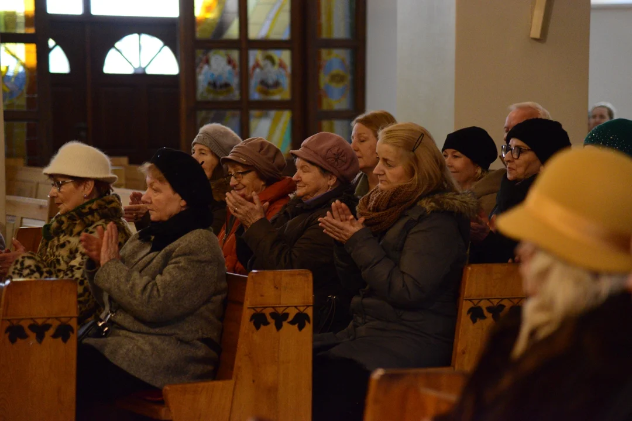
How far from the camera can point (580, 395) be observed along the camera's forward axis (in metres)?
2.79

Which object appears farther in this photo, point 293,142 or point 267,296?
point 293,142

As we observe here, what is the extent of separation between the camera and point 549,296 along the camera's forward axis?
9.64ft

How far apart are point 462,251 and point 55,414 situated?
4.99 feet

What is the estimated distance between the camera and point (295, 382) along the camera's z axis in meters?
5.99

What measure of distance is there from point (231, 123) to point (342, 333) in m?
7.15

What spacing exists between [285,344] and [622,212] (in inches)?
126

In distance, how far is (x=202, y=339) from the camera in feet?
19.7

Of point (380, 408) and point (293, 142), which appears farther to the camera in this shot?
point (293, 142)

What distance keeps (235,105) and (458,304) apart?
7.42 metres

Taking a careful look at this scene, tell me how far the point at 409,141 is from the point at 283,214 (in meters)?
1.48

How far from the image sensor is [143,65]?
20641mm

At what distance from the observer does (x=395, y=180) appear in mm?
6262

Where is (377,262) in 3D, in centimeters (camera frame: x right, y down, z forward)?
(21, 18, 589)

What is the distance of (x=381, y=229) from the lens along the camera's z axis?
6.21 m

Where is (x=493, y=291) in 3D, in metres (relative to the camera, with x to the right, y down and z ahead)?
(0.64, 0.29, 6.21)

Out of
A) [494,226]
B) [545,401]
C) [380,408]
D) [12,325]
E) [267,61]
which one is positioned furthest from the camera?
[267,61]

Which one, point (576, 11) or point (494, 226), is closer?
point (494, 226)

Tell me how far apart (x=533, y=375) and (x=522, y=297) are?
3.45 metres

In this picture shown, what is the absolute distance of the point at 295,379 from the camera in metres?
5.99

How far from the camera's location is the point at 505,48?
10859mm

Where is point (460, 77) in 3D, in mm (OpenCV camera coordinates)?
(905, -832, 10781)

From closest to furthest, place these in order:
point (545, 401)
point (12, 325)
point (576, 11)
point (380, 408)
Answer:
point (545, 401)
point (380, 408)
point (12, 325)
point (576, 11)
